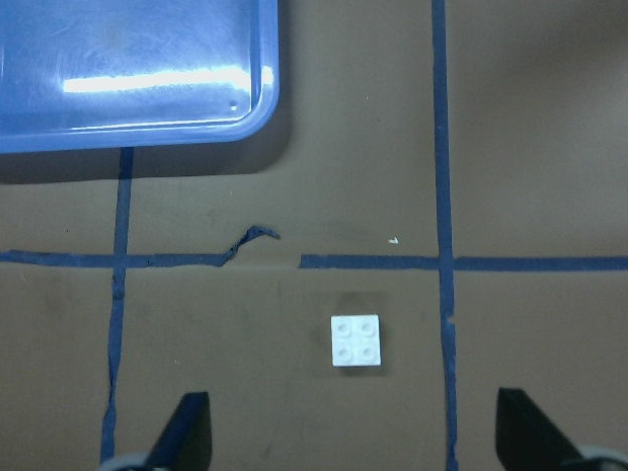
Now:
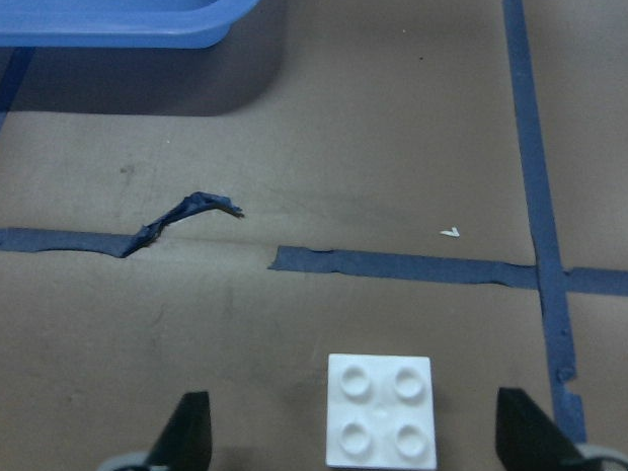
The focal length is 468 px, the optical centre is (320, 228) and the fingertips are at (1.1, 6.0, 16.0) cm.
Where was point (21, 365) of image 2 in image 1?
[181, 326]
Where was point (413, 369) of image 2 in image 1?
[370, 322]
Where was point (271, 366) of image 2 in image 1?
[303, 319]
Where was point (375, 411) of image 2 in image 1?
[353, 342]
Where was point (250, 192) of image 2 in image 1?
[283, 223]
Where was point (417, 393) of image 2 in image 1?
[371, 333]
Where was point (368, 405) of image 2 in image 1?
[349, 339]
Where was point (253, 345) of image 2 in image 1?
[293, 310]
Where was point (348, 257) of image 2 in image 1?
[339, 259]
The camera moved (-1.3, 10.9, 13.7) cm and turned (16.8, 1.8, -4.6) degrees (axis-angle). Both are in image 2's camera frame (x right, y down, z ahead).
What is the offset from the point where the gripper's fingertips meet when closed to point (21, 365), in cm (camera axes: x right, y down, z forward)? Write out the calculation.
In image 1: (181, 326)
Lens distortion: small
Without the rotation = (181, 326) rotated by (-16.8, -1.8, 4.6) degrees = (134, 471)
Shift in x = 134 − 21 = 113 px
Pixels from centre = 134 − 320 = -186 px
Depth = (focal length × move right − pixels from centre × move ahead) / shift = (468 × (-1.3) − (-186) × 13.7) / 113 = (-608.4 − (-2548.2)) / 113 = 1939.8 / 113 = 17.2 cm
Right of the camera = (x − centre x) × depth / focal length = (21 − 320) × 17.2 / 468 = -11.0 cm
Down from the camera = (y − centre y) × depth / focal length = (365 − 228) × 17.2 / 468 = 5.0 cm
From the fingertips = (right, down, depth) − fingertips = (-11.0, 5.0, 17.2) − (1.1, 6.0, 16.0) = (-12.1, -1.0, 1.2) cm
Between the fingers? no
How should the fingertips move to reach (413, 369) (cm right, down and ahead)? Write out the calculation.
In image 1: (370, 322)
Lens distortion: small
Without the rotation = (370, 322) rotated by (-16.8, -1.8, 4.6) degrees = (345, 482)
Shift in y = 482 − 369 = 113 px
Pixels from centre = 482 − 228 = 254 px
Depth = (focal length × move down − pixels from centre × move ahead) / shift = (468 × 10.9 − 254 × 13.7) / 113 = (5101.2 − 3479.8) / 113 = 1621.4 / 113 = 14.3 cm
Right of the camera = (x − centre x) × depth / focal length = (413 − 320) × 14.3 / 468 = 2.8 cm
Down from the camera = (y − centre y) × depth / focal length = (369 − 228) × 14.3 / 468 = 4.3 cm
From the fingertips = (right, down, depth) − fingertips = (2.8, 4.3, 14.3) − (1.1, 6.0, 16.0) = (1.7, -1.7, -1.7) cm
Between the fingers? no
